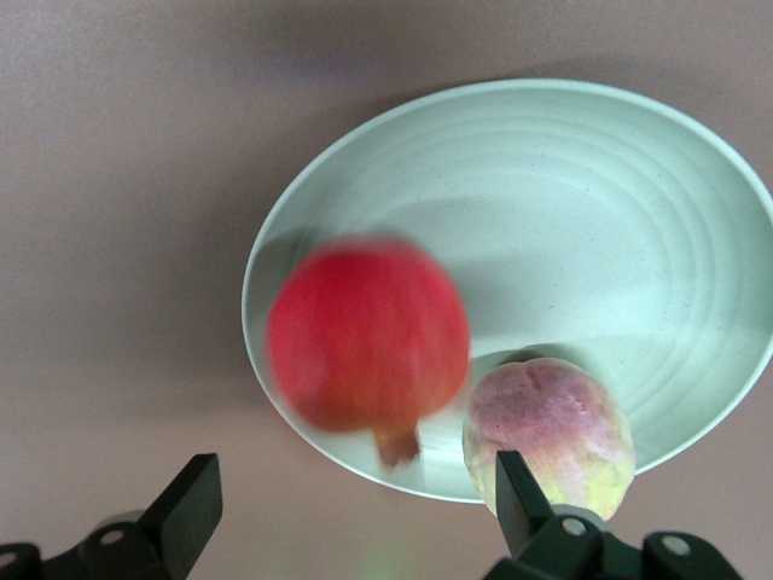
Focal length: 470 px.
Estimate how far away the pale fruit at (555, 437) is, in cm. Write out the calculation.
Actual size ~ 7.1 cm
Endpoints: (462, 431), (632, 442)
Apparent size = sqrt((632 - 462)**2 + (442 - 431)**2) = 170 px
Distance = focal length * actual size / apparent size = 470 * 7.1 / 170 = 19.6 cm
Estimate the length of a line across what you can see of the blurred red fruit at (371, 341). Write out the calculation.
Actual size ~ 7.8 cm
Endpoints: (284, 284), (455, 396)
Apparent size = sqrt((455 - 284)**2 + (396 - 284)**2) = 204 px
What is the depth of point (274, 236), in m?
0.197
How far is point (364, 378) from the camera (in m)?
0.163
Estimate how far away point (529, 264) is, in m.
0.204
